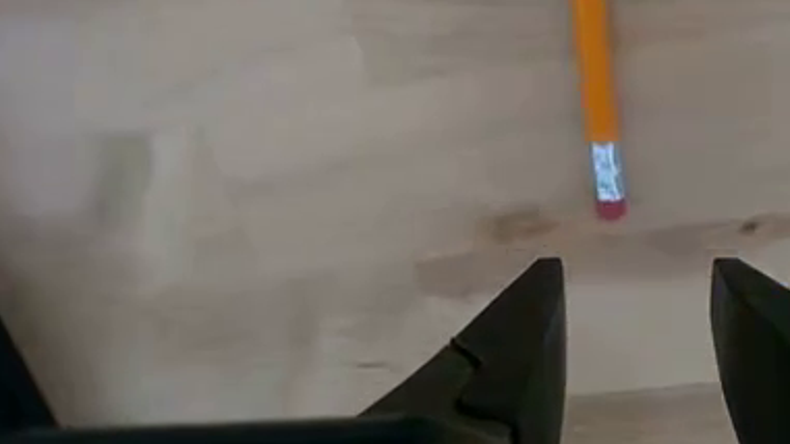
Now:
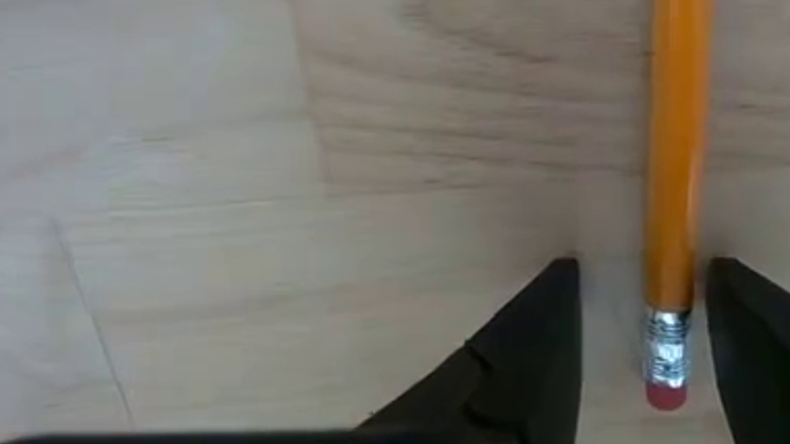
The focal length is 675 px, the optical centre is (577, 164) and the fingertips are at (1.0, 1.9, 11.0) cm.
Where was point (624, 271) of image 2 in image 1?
[574, 124]
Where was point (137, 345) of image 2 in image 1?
[256, 199]
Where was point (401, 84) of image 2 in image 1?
[412, 5]
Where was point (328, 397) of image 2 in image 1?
[387, 230]
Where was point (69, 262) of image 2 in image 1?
[209, 153]
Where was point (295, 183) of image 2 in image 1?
[350, 79]
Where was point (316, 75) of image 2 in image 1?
[355, 6]
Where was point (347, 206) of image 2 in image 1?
[386, 91]
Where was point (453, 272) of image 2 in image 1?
[462, 130]
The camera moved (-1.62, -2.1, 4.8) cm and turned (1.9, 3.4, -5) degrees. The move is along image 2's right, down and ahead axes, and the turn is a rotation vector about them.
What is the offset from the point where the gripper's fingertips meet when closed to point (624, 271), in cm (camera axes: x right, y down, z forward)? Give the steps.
Same point in image 1: (574, 124)
Lens distortion: small
Without the rotation = (574, 124) rotated by (-1.9, -3.4, 5) degrees = (536, 144)
Shift in y = 144 − 271 = -127 px
Pixels from centre = 144 − 164 = -20 px
Depth = (focal length × move down − pixels from centre × move ahead) ÷ shift = (675 × (-2.1) − (-20) × 4.8) ÷ (-127) = (-1417.5 − (-96)) ÷ (-127) = -1321.5 ÷ (-127) = 10.4 cm
Right of the camera = (x − centre x) × depth ÷ focal length = (624 − 577) × 10.4 ÷ 675 = 0.7 cm
Down from the camera = (y − centre y) × depth ÷ focal length = (271 − 164) × 10.4 ÷ 675 = 1.6 cm
Offset = (right, down, depth) − fingertips = (0.7, 1.6, 10.4) − (1.0, 1.9, 11.0) = (-0.3, -0.3, -0.6) cm
Would the fingertips close on that exact spot? yes
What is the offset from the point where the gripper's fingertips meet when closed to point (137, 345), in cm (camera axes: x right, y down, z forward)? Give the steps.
Same point in image 1: (256, 199)
Lens distortion: small
Without the rotation = (256, 199) rotated by (-1.9, -3.4, 5) degrees = (202, 192)
Shift in y = 192 − 345 = -153 px
Pixels from centre = 192 − 164 = 28 px
Depth = (focal length × move down − pixels from centre × move ahead) ÷ shift = (675 × (-2.1) − 28 × 4.8) ÷ (-153) = (-1417.5 − 134.4) ÷ (-153) = -1551.9 ÷ (-153) = 10.1 cm
Right of the camera = (x − centre x) × depth ÷ focal length = (137 − 577) × 10.1 ÷ 675 = -6.6 cm
Down from the camera = (y − centre y) × depth ÷ focal length = (345 − 164) × 10.1 ÷ 675 = 2.7 cm
Offset = (right, down, depth) − fingertips = (-6.6, 2.7, 10.1) − (1.0, 1.9, 11.0) = (-7.6, 0.8, -0.9) cm
Would the fingertips close on that exact spot? no
